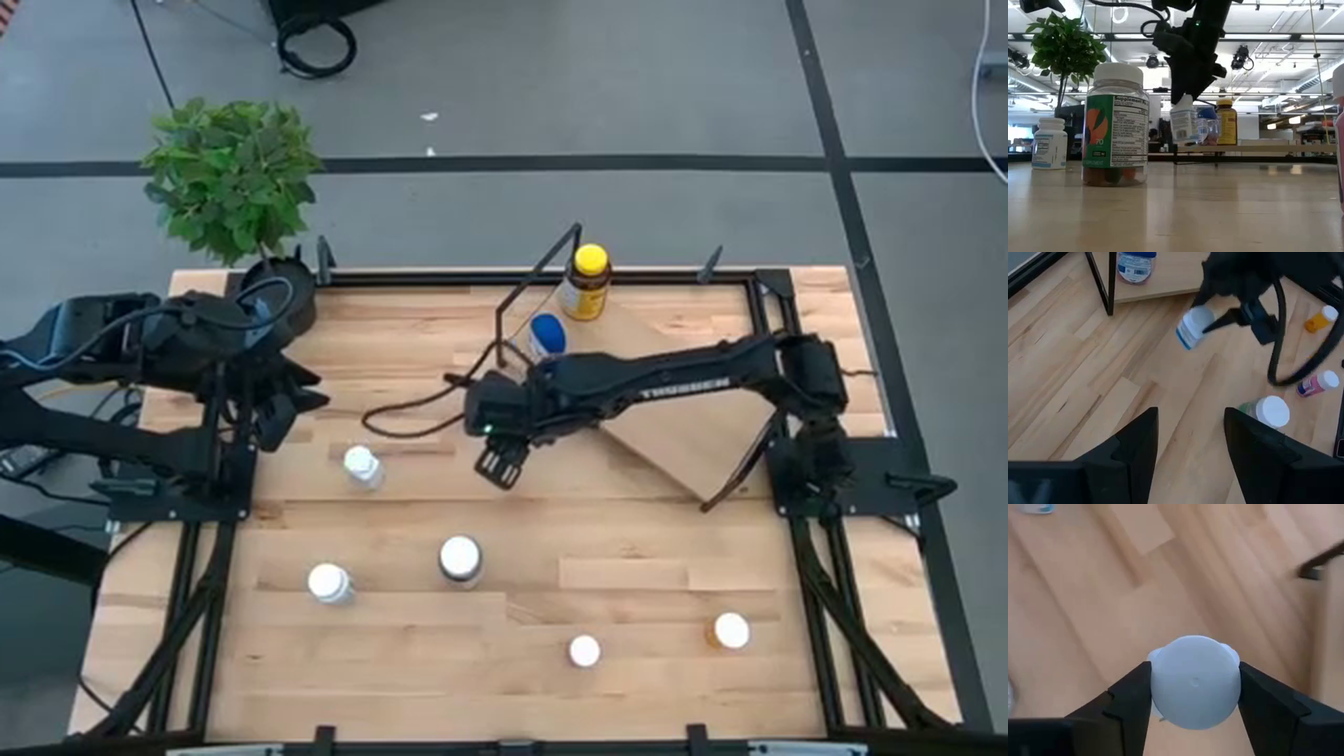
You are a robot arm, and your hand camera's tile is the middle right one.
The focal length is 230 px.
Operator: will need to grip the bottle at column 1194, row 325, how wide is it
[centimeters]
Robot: 4.4cm
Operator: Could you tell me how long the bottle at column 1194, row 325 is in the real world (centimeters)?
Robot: 7.4cm
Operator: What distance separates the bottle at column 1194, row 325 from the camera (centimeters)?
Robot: 35.3cm
